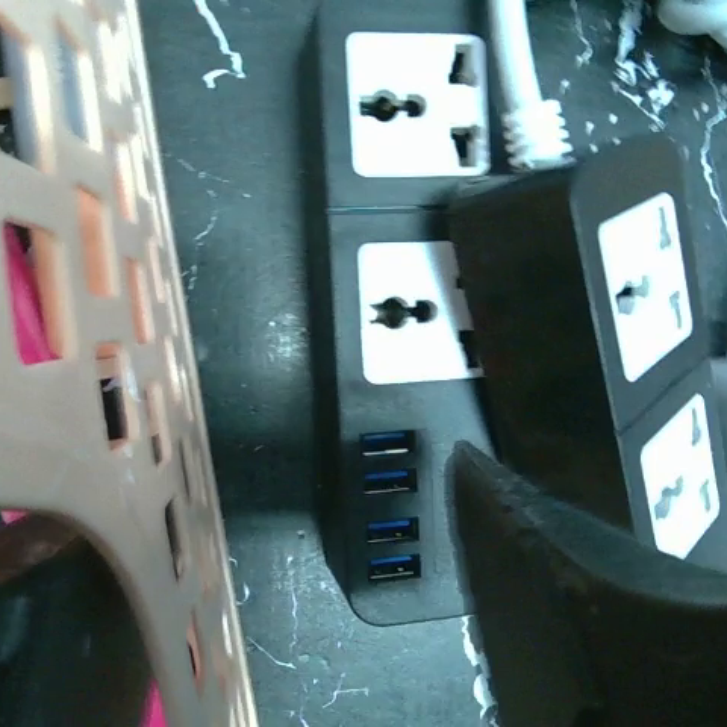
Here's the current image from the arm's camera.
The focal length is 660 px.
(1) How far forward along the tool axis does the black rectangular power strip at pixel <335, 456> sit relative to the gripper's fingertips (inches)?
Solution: About 0.2in.
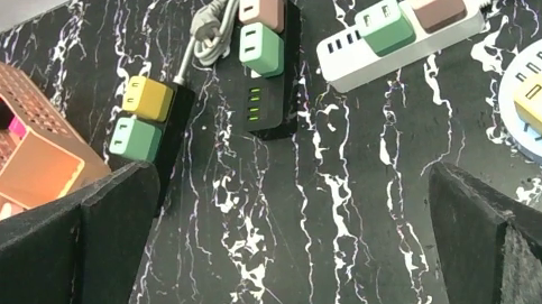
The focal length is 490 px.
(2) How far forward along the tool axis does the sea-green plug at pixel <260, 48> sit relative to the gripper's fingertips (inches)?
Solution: About 10.7in.
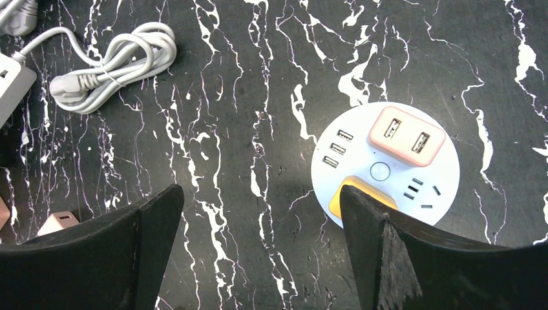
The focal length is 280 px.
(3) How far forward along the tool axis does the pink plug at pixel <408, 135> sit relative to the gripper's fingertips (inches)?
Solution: About 1.4in.
